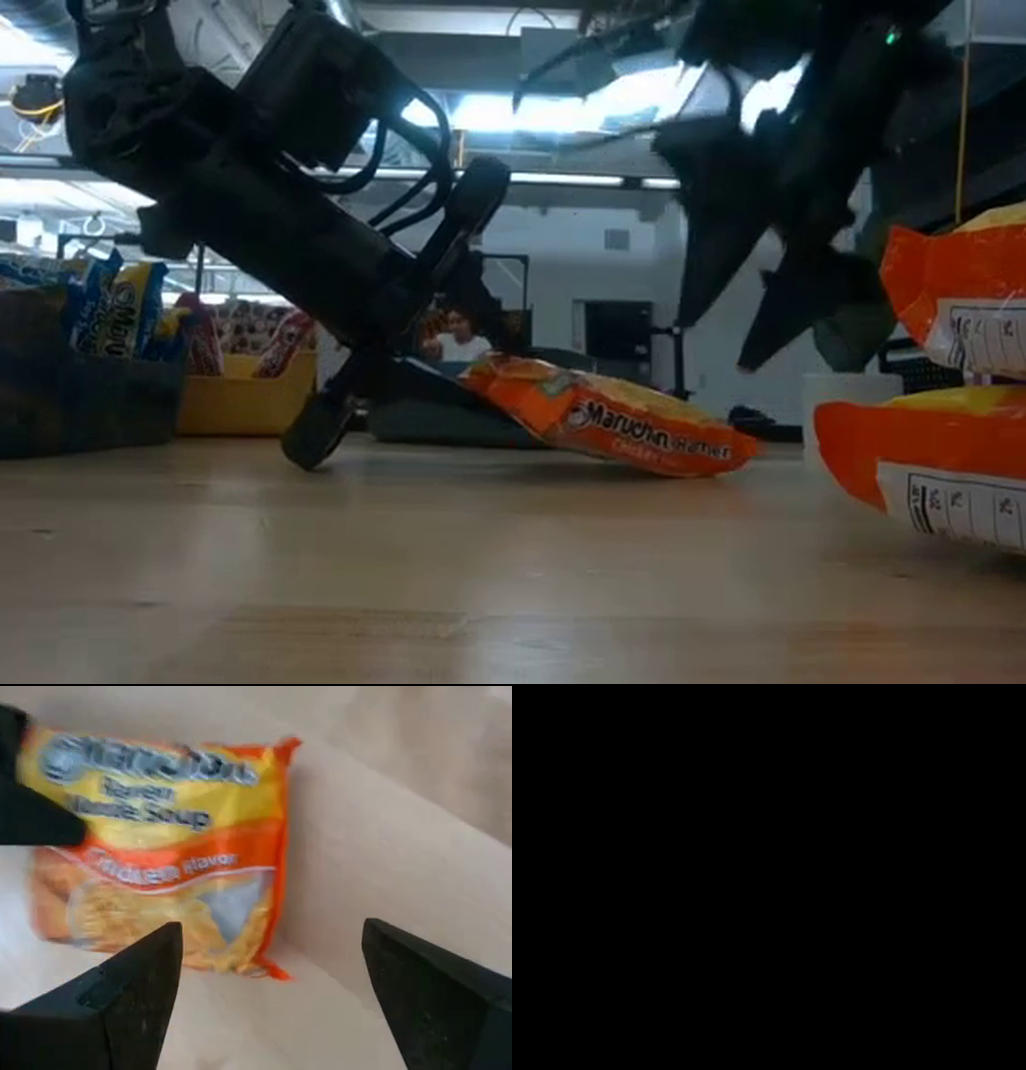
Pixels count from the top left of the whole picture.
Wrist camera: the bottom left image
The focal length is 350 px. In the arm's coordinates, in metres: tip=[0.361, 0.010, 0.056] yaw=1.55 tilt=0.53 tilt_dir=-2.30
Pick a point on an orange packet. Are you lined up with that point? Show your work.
Orange packet: at (162, 846)
Going straight down, the gripper lands at: (318, 912)
Error right in the picture ≈ -0.058 m
Error up in the picture ≈ 0.031 m
Picture right, in the arm's axes = (cos(yaw), sin(yaw)) = (cos(1.55), sin(1.55)) = (0.021, 1.000)
Picture up, in the arm's axes = (-sin(yaw), cos(yaw)) = (-1.000, 0.021)
Move = error right × picture right + error up × picture up = -0.058 × (0.021, 1.000) + 0.031 × (-1.000, 0.021) = (-0.032, -0.057) m
New position = tip + move = (0.361, 0.010) + (-0.032, -0.057) = (0.329, -0.047) m
Distance to move = √((-0.032)² + (-0.057)²) = 0.065 m
Lined up (within 0.02 m)? 0.065 ≥ 0.02, so no
